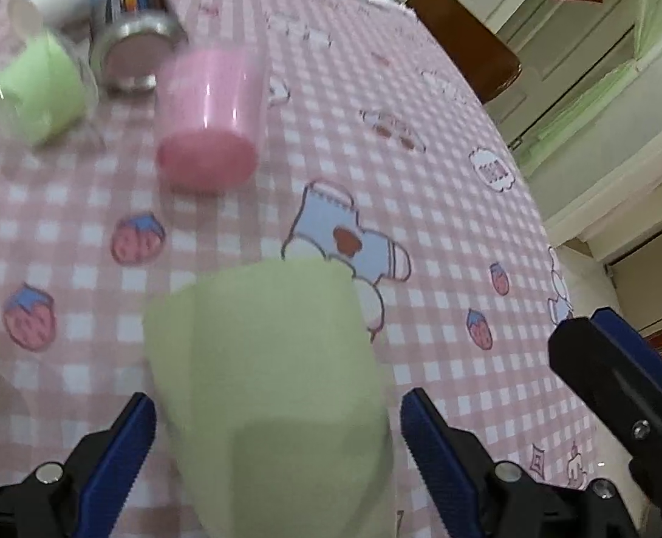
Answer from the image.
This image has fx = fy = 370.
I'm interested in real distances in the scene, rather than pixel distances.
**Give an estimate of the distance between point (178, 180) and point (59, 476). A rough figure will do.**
~16 cm

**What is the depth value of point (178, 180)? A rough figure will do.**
~18 cm

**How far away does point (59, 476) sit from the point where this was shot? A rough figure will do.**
~6 cm

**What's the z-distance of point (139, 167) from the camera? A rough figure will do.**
~19 cm

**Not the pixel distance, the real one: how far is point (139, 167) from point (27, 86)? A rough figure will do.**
~8 cm

